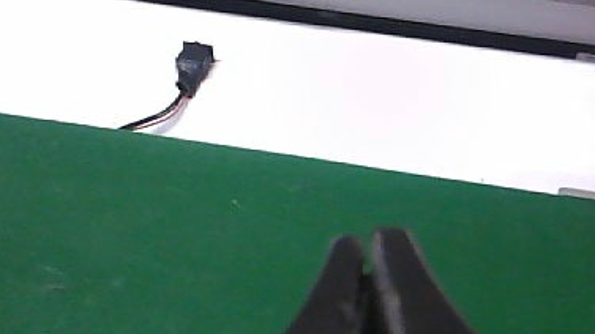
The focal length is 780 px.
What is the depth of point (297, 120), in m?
0.495
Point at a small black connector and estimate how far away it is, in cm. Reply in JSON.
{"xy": [194, 62], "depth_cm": 51.1}
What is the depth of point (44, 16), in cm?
56.2
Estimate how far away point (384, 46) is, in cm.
54.3
